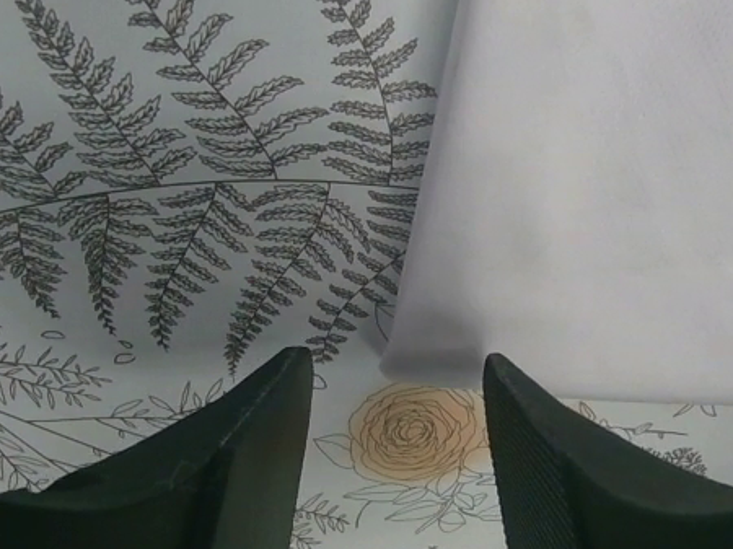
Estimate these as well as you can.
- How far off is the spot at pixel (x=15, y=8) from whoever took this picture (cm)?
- 12.0 cm
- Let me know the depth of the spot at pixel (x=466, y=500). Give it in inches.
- 7.7 in
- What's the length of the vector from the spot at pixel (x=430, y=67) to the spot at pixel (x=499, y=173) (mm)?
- 29 mm
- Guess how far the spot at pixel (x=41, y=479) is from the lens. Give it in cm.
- 17.5 cm
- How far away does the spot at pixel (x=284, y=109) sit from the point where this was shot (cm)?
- 13.3 cm
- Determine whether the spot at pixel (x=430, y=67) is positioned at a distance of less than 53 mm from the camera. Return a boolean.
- false
